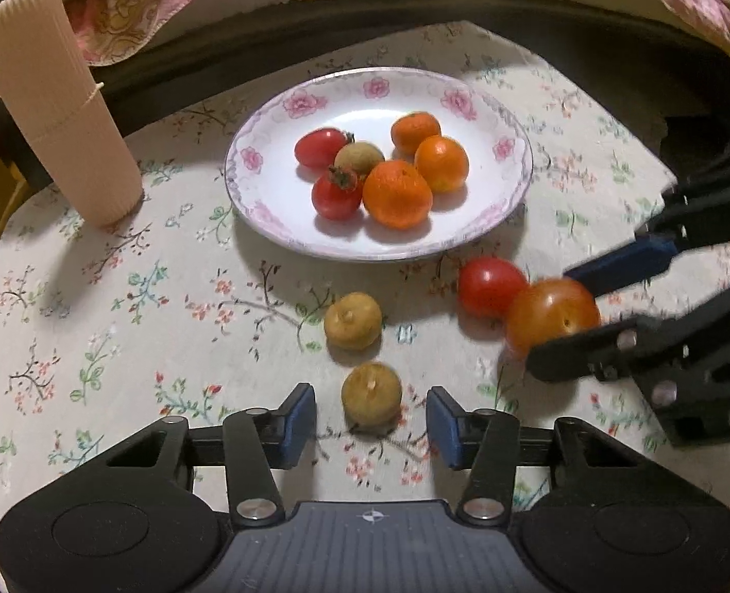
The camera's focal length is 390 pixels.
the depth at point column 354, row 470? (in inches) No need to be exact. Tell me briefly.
The estimated depth of point column 354, row 470 from the camera is 6 inches.

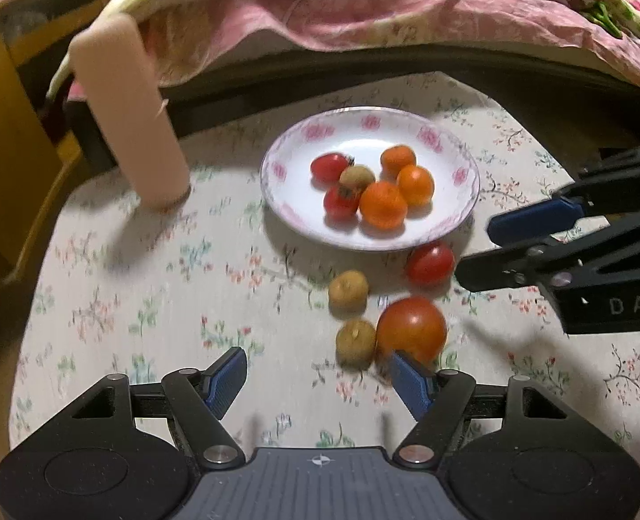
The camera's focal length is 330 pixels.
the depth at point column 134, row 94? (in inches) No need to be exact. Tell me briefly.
The estimated depth of point column 134, row 94 from the camera is 8 inches.

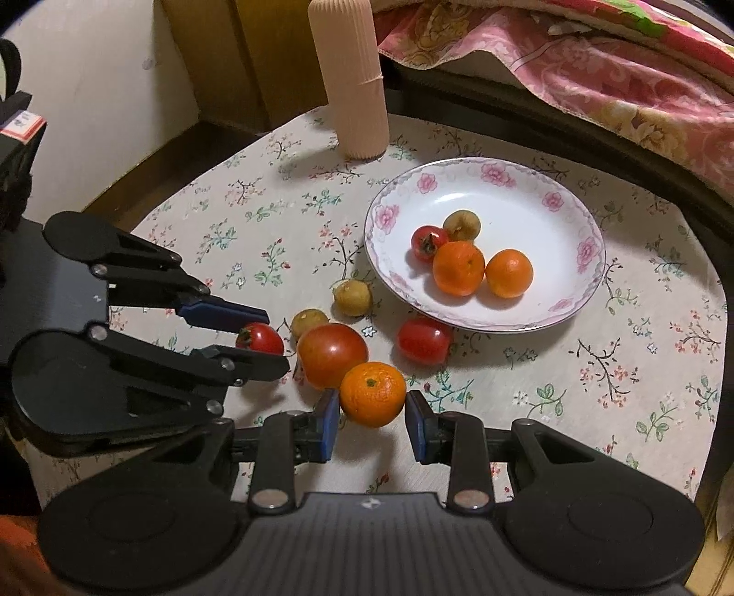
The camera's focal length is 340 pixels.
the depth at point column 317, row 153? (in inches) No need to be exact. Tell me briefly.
The estimated depth of point column 317, row 153 from the camera is 14 inches.

